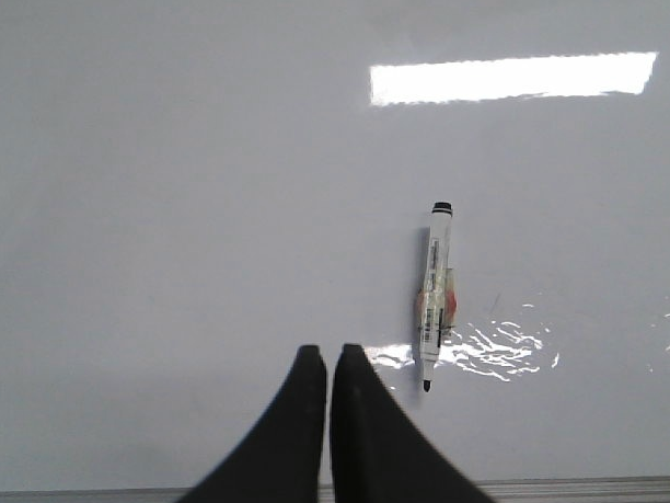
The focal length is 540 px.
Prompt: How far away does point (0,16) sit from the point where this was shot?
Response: ~0.450m

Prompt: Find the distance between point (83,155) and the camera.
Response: ~0.430m

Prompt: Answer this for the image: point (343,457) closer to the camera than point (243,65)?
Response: Yes

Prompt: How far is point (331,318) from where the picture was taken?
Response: ~0.410m

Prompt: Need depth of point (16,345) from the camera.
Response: ~0.400m

